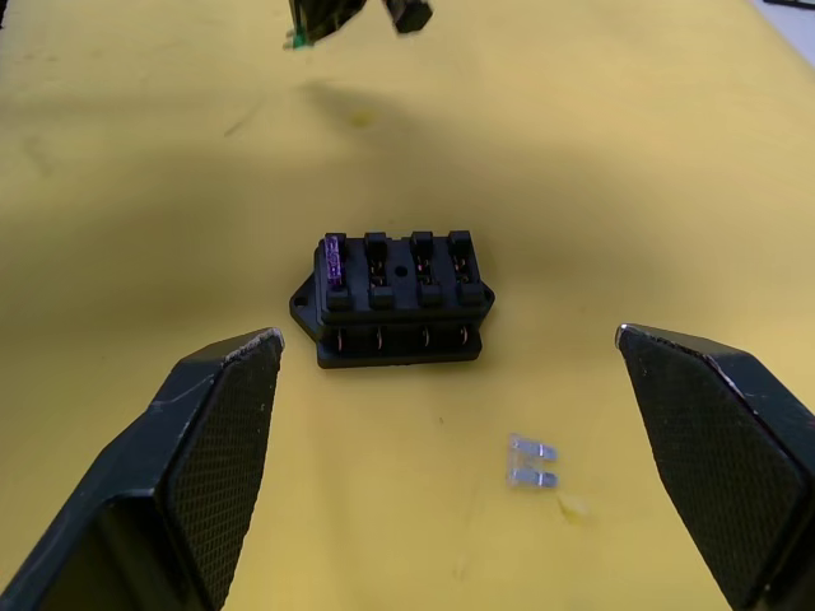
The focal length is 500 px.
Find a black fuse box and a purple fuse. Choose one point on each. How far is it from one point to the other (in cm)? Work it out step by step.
Black fuse box: at (383, 299), depth ~ 17.8 cm
Purple fuse: at (333, 242), depth ~ 18.8 cm
Offset across the image ~ 2.9 cm
Depth offset = 18.8 - 17.8 = 1.0 cm
Total distance = sqrt(offset across the image**2 + depth offset**2) = sqrt(2.9**2 + 1.0**2) = 3.1 cm
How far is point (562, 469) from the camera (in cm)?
17.6
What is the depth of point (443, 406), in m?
0.19
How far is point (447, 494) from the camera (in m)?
0.17
